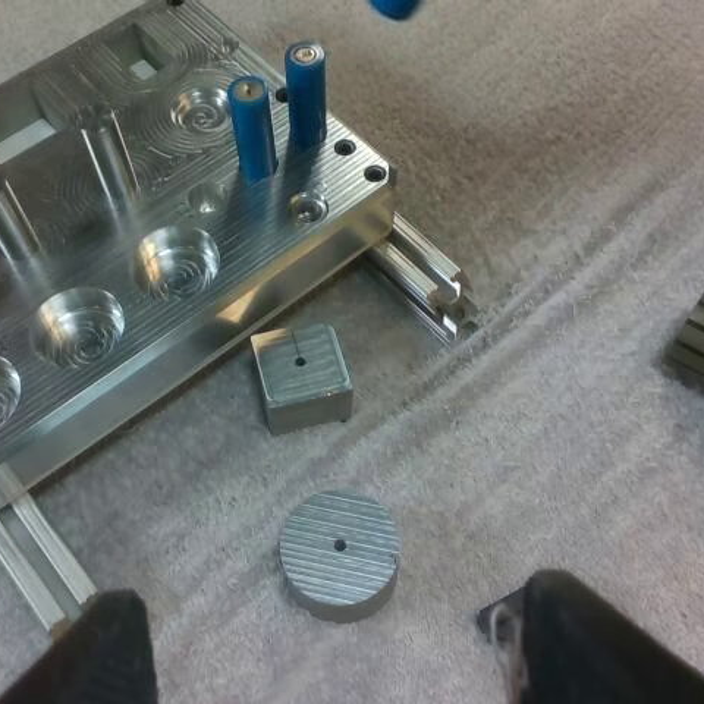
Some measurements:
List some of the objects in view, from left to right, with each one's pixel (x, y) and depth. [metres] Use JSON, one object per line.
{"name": "round metal cylinder", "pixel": [99, 126], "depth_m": 0.390}
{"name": "blue battery", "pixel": [248, 96], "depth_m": 0.388}
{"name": "square metal block", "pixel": [304, 374], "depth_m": 0.406}
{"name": "blue battery", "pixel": [305, 60], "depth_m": 0.396}
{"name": "round metal cylinder", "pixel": [339, 552], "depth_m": 0.366}

